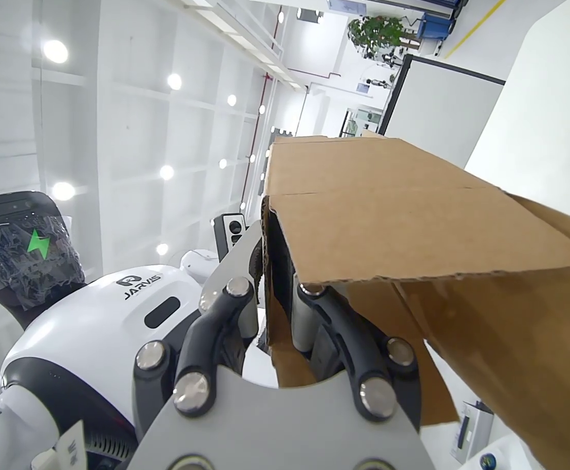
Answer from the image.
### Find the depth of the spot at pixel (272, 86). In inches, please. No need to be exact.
285in

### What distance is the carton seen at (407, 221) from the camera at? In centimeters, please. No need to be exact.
9cm

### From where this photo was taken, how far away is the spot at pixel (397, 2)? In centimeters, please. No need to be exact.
400cm

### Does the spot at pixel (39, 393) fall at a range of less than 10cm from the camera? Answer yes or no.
no

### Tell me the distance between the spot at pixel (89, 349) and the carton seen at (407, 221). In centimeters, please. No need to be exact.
40cm

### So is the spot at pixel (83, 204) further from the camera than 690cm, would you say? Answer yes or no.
no

